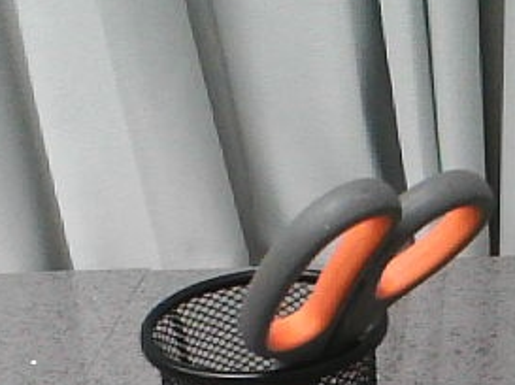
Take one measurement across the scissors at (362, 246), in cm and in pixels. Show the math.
Actual span ≈ 7.4 cm
Opposite edges: (249, 345), (452, 170)
Span in pixels = √((452 - 249)² + (345 - 170)²) = 268 px
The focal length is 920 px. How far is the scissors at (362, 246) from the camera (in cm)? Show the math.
Depth = focal length · actual span / span in pixels = 920 · 7.4 / 268 = 25.4 cm
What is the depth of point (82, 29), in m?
0.590
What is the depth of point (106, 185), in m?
0.636
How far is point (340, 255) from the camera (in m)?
0.254
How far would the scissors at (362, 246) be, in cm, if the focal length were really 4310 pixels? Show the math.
Depth = focal length · actual span / span in pixels = 4310 · 7.4 / 268 = 119.0 cm
